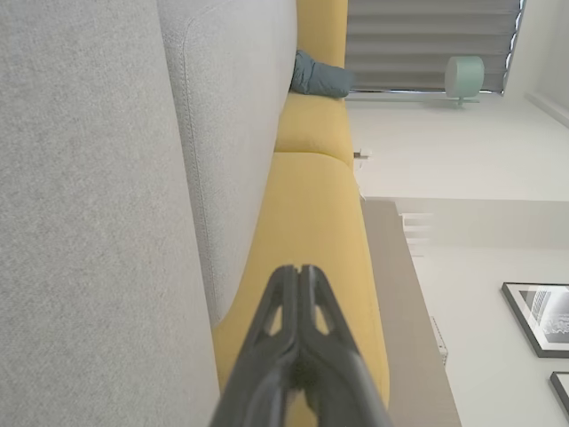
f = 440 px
extra camera distance the spot at (x=527, y=22) compared to the spot at (x=417, y=328)	211 cm.
depth to the spot at (x=216, y=200)	70 cm.
camera depth of the spot at (x=486, y=374)	149 cm.
camera-nearest of the spot at (x=369, y=300) and the spot at (x=518, y=412)	The spot at (x=369, y=300).
depth reading for the spot at (x=169, y=60)	57 cm.
3D dist the spot at (x=169, y=60) to the spot at (x=216, y=200)	22 cm.
